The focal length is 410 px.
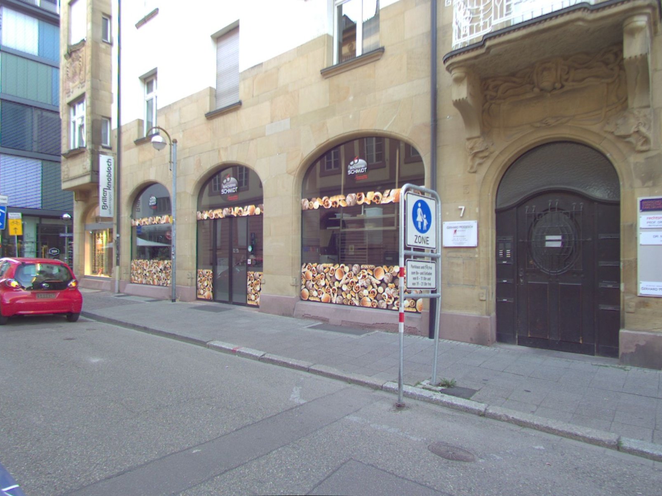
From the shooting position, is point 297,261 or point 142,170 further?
point 142,170

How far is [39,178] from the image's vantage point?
84.7 ft

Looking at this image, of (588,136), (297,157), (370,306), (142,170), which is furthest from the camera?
(142,170)

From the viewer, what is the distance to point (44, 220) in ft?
86.6

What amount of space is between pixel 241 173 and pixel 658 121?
9397 mm

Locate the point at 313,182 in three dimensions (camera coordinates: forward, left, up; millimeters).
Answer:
(9521, 406, 1470)

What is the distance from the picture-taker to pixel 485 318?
6470 millimetres

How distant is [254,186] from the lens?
551 inches

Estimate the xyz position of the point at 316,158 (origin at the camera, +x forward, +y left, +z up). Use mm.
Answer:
(8869, 323, 1879)

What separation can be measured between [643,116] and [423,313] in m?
4.05

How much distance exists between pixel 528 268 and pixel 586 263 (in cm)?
75

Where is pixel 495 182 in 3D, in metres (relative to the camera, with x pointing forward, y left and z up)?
(6.52, -2.51, 0.98)

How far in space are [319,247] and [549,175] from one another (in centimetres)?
647

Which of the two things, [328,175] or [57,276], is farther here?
[328,175]

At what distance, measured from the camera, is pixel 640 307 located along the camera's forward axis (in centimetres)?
537

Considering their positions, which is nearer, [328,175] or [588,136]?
[588,136]

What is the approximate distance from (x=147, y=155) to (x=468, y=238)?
1073 cm

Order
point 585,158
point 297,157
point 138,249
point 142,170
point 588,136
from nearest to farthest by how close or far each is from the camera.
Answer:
point 588,136 < point 297,157 < point 585,158 < point 142,170 < point 138,249

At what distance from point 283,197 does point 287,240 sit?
0.97 meters

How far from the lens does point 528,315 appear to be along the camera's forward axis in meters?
6.49

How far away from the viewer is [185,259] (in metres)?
11.6

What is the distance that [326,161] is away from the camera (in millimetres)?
10601

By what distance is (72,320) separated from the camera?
30.5 feet
